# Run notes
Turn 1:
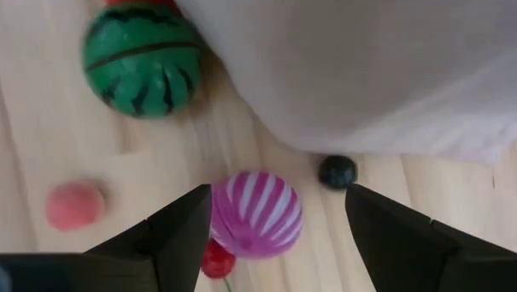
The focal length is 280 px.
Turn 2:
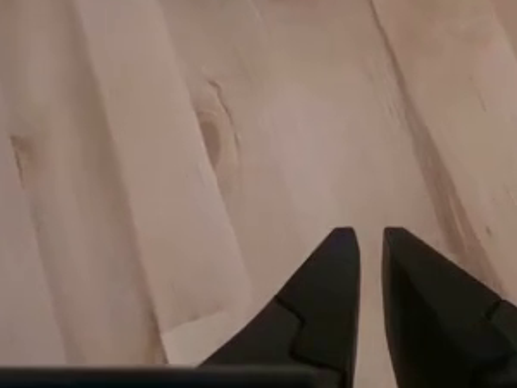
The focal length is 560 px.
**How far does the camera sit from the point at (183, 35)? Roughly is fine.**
0.27 m

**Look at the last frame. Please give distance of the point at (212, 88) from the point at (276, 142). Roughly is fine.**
0.04 m

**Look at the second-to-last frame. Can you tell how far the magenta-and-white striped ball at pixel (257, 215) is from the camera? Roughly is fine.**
0.14 m

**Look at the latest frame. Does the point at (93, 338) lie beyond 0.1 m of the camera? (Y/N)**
Y

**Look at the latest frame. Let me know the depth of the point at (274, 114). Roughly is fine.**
0.25 m

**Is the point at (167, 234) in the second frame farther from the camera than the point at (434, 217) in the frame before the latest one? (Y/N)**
Y

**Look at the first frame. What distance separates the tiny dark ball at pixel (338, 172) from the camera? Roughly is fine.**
0.17 m

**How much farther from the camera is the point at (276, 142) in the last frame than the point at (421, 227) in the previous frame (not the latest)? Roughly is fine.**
0.18 m

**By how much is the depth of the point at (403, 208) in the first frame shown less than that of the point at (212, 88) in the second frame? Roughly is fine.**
0.17 m

